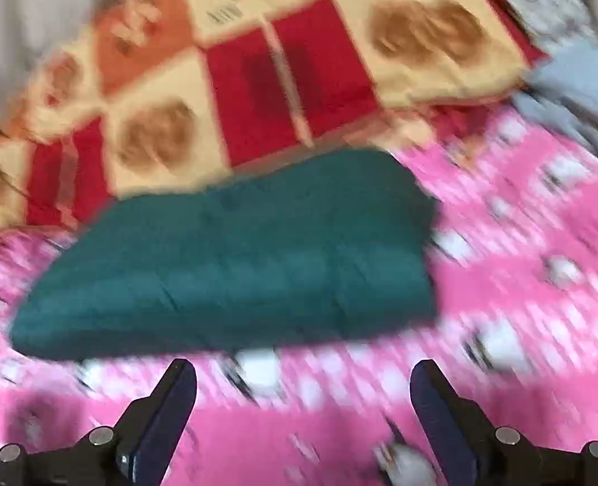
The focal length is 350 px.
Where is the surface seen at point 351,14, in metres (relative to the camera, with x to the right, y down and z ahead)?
(0.091, -0.399, 0.507)

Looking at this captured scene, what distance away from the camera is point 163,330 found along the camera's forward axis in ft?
0.820

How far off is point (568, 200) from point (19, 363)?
26.41 inches

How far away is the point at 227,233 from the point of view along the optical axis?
26.5 centimetres

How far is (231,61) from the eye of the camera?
567 millimetres

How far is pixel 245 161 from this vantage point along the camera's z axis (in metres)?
0.575

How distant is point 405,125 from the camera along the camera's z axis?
50.0 cm

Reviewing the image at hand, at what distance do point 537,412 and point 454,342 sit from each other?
8.2 cm

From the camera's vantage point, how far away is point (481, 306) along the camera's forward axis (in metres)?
0.245

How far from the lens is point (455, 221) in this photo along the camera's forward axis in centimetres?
37.3

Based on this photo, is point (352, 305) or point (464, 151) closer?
point (352, 305)

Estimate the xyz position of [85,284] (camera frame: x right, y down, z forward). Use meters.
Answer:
(-0.197, 0.034, 0.276)

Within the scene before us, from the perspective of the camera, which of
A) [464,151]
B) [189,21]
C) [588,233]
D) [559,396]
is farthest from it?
[189,21]

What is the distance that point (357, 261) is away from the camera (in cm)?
21.4

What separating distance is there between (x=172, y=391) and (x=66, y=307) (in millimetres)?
262

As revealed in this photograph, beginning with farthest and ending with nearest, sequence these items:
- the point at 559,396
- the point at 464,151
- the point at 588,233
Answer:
the point at 464,151 > the point at 588,233 > the point at 559,396

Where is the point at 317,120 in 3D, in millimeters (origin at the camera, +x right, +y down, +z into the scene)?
(29, -200, 542)

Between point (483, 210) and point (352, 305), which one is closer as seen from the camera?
point (352, 305)

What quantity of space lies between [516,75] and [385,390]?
46.4 centimetres

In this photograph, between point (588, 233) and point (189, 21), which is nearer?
point (588, 233)

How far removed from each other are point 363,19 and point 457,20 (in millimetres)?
160

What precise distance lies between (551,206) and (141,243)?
398 mm

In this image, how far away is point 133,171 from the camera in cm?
63.1
